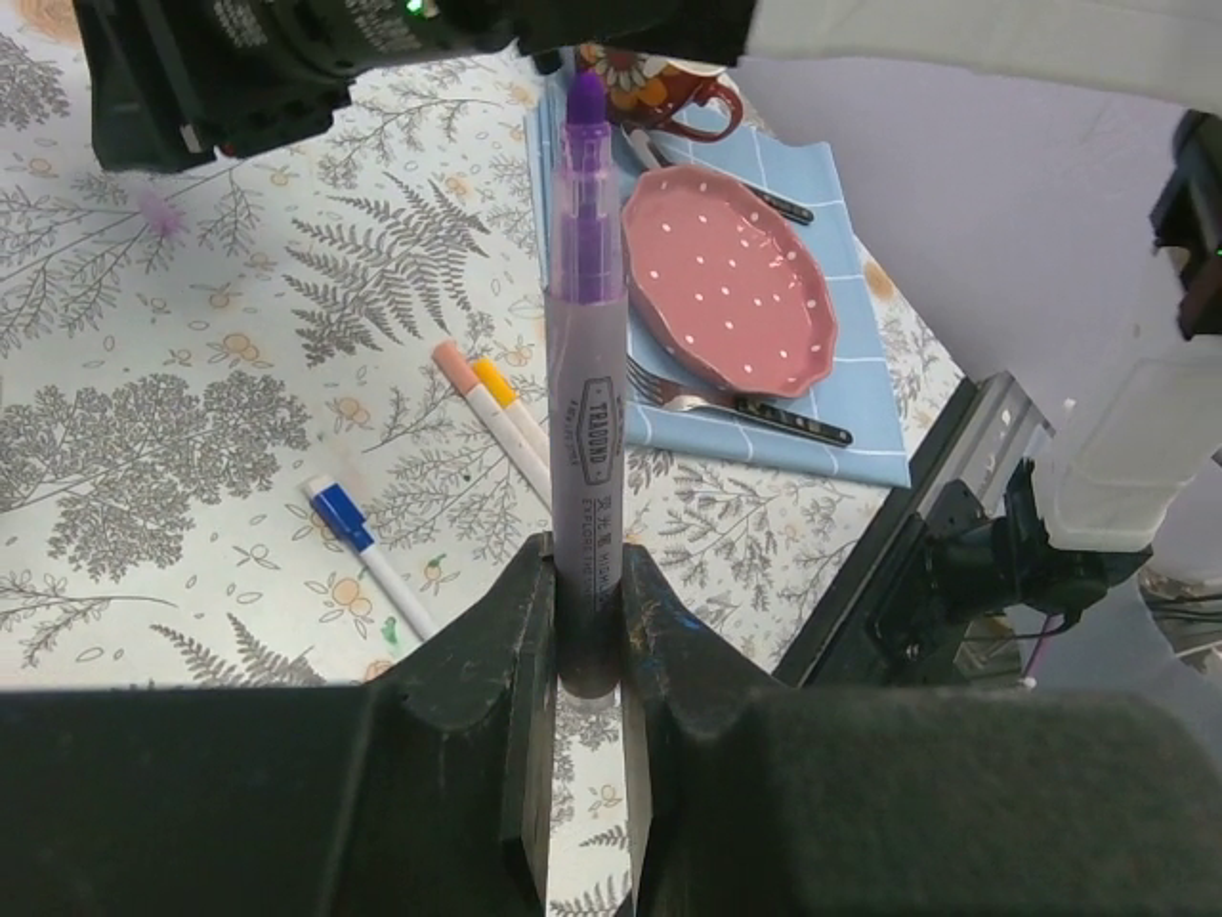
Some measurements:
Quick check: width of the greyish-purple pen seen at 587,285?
10 mm

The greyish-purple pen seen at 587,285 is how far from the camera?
92 mm

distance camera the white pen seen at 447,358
410 mm

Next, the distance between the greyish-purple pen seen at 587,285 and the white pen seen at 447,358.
330 mm

